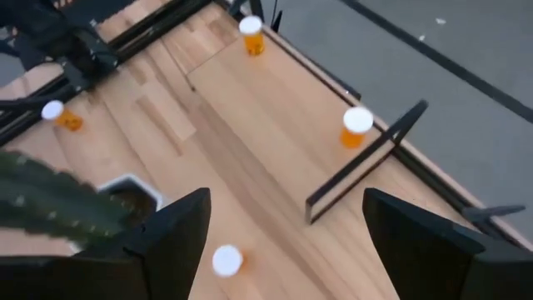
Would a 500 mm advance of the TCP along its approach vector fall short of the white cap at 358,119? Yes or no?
No.
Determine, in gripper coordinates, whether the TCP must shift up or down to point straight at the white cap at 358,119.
Down.
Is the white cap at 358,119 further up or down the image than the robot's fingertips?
Up.
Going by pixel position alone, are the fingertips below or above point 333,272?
Above.
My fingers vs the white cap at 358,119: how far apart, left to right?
Right: 136 mm.
